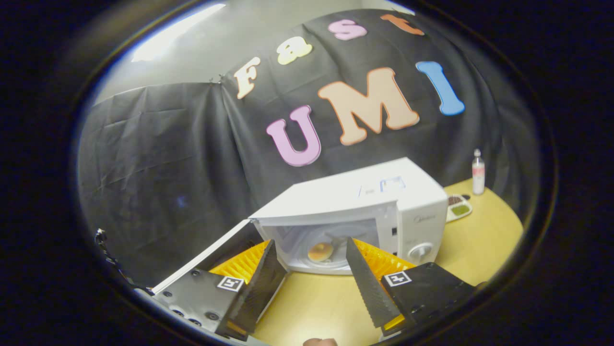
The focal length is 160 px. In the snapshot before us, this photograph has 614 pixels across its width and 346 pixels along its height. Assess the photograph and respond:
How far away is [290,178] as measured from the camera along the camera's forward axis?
824 mm

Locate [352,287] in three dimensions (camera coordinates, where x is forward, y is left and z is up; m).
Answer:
(0.272, -0.111, -0.312)

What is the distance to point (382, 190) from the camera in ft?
0.891

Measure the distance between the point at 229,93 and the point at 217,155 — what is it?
515 millimetres

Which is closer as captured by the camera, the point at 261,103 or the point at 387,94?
the point at 387,94

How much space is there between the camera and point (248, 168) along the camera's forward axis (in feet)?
2.928

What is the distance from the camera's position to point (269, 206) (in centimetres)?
40.6

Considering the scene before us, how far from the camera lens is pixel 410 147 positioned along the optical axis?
54.3 cm

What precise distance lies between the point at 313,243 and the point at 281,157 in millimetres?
520

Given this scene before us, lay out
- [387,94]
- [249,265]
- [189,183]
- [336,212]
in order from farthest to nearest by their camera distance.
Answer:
[189,183] → [387,94] → [336,212] → [249,265]

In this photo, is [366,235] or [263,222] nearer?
[263,222]

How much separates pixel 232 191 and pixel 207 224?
1.044ft

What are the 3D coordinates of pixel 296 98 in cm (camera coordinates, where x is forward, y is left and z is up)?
(67.4, 5.9, 43.8)

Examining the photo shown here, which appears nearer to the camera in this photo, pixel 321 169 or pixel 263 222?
pixel 263 222

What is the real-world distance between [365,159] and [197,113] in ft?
3.558

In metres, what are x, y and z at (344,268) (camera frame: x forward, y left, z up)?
(0.310, -0.090, -0.260)

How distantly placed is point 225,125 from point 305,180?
2.260 ft

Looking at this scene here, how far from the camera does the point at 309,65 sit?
1.917 feet

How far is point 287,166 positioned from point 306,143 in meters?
0.174

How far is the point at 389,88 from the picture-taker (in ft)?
1.579

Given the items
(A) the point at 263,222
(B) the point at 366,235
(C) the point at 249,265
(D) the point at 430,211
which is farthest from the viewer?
(B) the point at 366,235

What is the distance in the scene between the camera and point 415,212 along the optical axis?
0.581ft

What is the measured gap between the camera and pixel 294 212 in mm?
313
